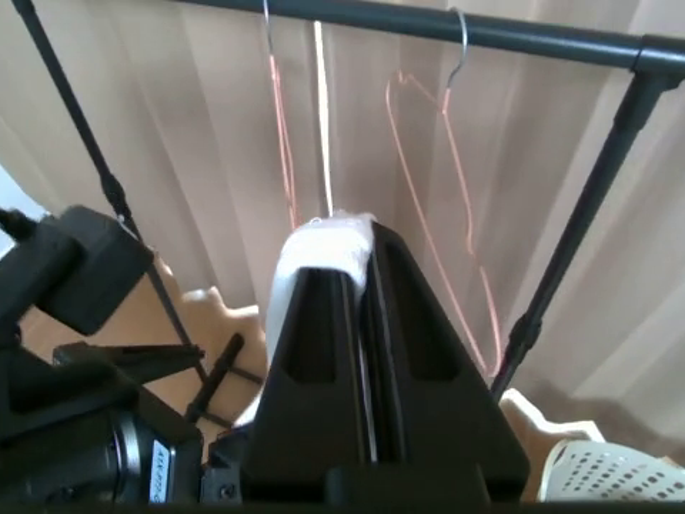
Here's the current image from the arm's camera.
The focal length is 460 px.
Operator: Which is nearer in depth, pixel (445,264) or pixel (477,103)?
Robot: Of pixel (445,264) and pixel (477,103), the shallower in depth is pixel (477,103).
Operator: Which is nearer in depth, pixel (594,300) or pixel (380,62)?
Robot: Of pixel (594,300) and pixel (380,62), the shallower in depth is pixel (380,62).
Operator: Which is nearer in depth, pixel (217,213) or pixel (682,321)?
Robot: Of pixel (217,213) and pixel (682,321), the shallower in depth is pixel (682,321).
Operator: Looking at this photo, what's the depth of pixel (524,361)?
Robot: Measured from the camera, pixel (524,361) is 124.4 centimetres away.
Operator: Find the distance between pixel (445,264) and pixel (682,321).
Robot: Measured in 3D, the distance from pixel (445,264) to pixel (682,321) is 43.4 centimetres.
